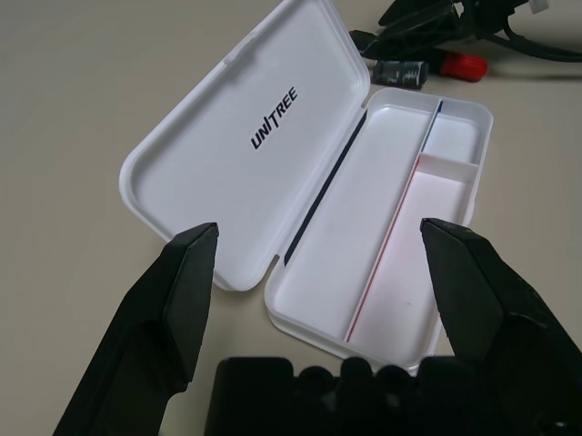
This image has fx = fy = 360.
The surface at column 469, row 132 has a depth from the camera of 0.257 m.
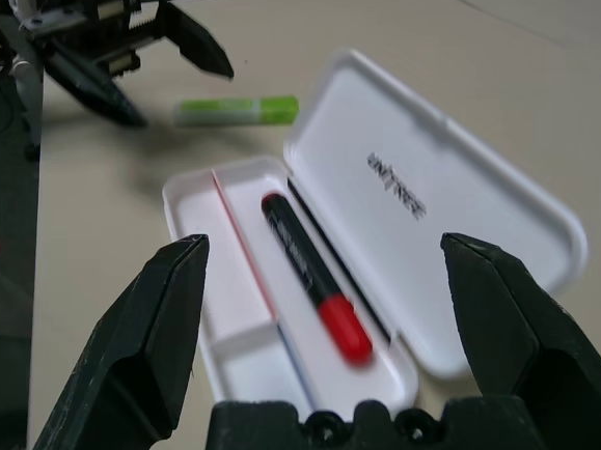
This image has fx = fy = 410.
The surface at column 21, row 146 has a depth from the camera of 1.630 m.
